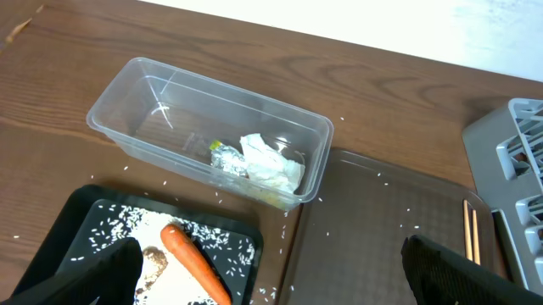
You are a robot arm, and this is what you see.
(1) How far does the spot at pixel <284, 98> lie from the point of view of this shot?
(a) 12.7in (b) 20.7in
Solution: b
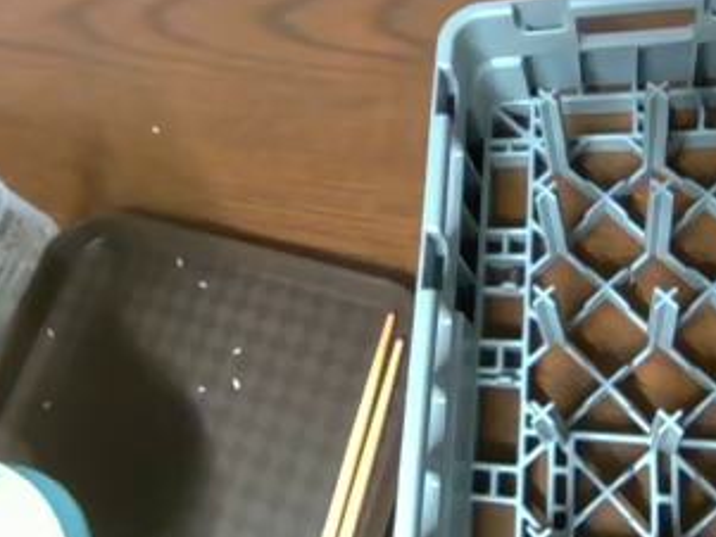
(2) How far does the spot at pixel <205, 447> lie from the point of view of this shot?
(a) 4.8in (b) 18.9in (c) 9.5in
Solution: b
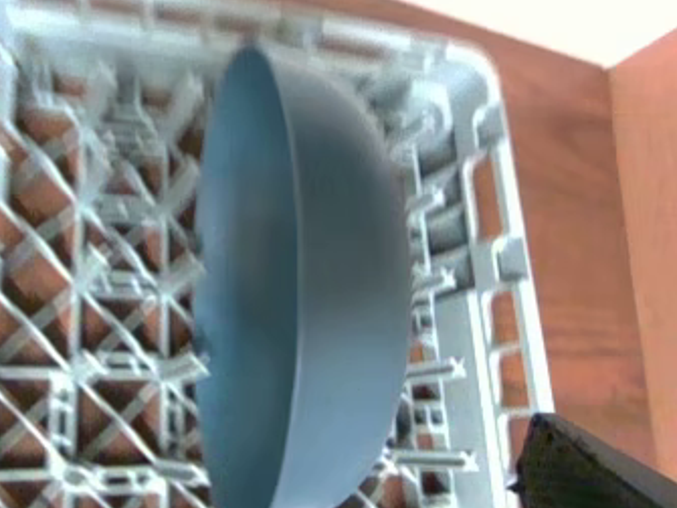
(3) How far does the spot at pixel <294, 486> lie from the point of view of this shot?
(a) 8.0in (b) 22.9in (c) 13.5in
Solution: a
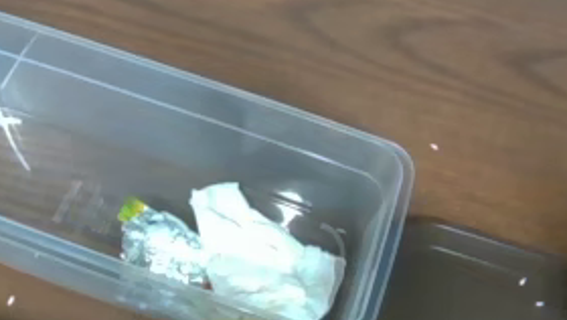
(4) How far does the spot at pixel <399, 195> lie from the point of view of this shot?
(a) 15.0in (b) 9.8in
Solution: a
